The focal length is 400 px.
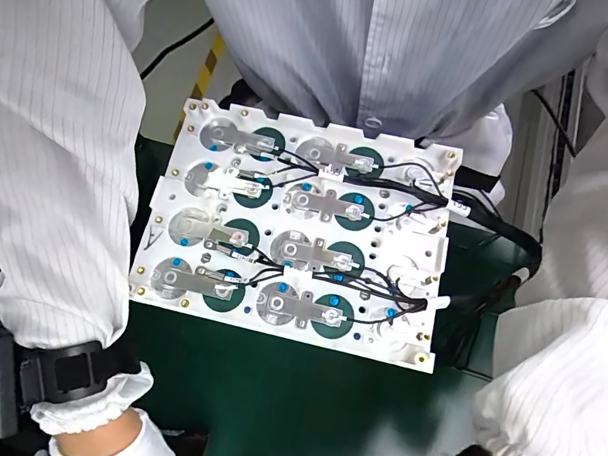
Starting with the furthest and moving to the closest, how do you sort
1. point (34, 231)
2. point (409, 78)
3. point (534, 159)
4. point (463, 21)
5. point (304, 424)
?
point (534, 159), point (304, 424), point (409, 78), point (463, 21), point (34, 231)

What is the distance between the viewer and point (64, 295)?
0.856 ft

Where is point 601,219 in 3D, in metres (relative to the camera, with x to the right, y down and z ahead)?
(0.202, -0.006, 0.271)

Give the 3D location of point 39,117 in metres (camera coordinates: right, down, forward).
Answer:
(-0.154, -0.064, 0.232)

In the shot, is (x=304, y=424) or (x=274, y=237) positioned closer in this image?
(x=274, y=237)

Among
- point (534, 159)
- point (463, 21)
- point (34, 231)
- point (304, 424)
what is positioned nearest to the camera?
point (34, 231)

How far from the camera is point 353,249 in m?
0.31

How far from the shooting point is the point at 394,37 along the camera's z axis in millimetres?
315

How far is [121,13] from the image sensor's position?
23.8 centimetres

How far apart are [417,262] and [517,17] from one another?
18.0 cm

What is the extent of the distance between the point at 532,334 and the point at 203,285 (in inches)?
9.06

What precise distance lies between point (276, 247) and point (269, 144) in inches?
3.47

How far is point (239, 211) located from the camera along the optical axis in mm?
324

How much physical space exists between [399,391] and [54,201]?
0.36 m

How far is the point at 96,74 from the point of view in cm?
23.8

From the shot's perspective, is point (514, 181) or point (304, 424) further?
point (514, 181)

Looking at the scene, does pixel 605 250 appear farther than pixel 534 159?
No

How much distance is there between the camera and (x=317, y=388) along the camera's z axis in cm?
43.3

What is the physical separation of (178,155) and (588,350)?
319 mm

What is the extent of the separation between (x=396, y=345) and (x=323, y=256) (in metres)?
0.09

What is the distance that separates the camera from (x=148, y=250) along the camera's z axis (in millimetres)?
315

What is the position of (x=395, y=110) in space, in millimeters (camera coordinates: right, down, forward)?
(92, -120, 406)

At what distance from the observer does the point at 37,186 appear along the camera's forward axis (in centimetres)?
24.8
